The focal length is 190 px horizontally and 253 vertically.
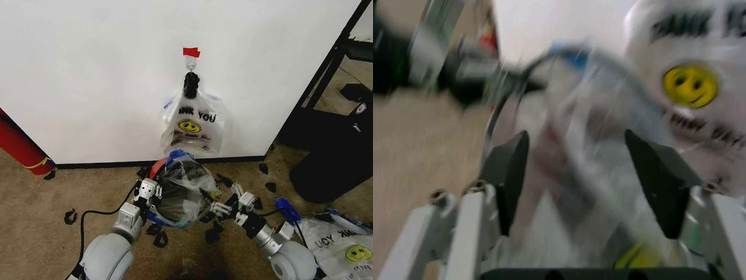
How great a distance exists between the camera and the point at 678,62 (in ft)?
1.27

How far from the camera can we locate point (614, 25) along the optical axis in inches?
19.06

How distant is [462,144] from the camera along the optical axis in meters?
0.95

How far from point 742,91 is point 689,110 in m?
0.09

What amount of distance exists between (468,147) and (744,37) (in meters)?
0.98

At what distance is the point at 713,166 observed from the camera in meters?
0.35

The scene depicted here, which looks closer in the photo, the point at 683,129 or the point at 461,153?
the point at 683,129

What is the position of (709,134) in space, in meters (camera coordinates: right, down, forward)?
(0.284, -0.009, 0.349)

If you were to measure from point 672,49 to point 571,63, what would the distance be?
26.9 cm

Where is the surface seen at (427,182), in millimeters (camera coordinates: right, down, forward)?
(-508, 122, 739)

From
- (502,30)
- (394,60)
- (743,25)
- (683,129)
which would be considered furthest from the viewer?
(502,30)

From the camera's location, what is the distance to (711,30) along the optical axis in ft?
1.09

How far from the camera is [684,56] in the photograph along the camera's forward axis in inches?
14.77

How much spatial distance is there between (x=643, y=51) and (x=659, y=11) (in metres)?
0.06

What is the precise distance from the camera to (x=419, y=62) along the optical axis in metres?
0.20

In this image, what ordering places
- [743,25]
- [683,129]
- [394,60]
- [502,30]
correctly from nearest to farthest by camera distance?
[394,60], [743,25], [683,129], [502,30]

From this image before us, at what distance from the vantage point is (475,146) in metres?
0.94

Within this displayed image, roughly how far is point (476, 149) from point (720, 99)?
90.6 centimetres

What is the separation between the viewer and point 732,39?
299mm

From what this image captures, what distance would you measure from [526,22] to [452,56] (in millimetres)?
602

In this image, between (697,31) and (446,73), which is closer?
(446,73)

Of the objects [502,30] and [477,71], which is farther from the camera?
[502,30]

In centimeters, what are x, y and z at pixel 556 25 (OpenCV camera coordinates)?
(-0.2, -28.7, 62.8)
